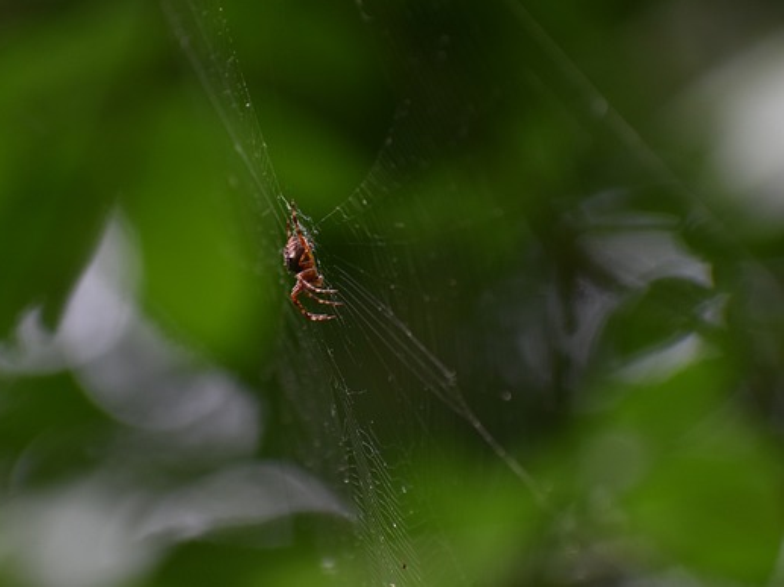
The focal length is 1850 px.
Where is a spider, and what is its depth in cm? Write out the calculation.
Position in the image: (305, 270)
Edge pixels: (290, 204), (319, 320)
Apparent size = √((319 − 290)² + (320 − 204)²) = 120 px
True size ≈ 1.9 cm
Depth = focal length × true size ÷ apparent size = 1850 × 1.9 ÷ 120 = 29.3 cm
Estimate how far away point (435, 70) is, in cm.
34.7
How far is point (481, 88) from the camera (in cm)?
36.6
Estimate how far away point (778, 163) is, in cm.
31.9
